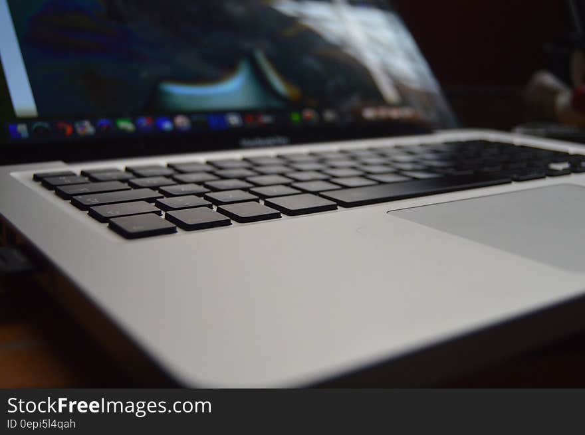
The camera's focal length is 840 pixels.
Range to the black key near 411,188? A rough figure will do. Tell me briefly. About 33 centimetres from the camera.
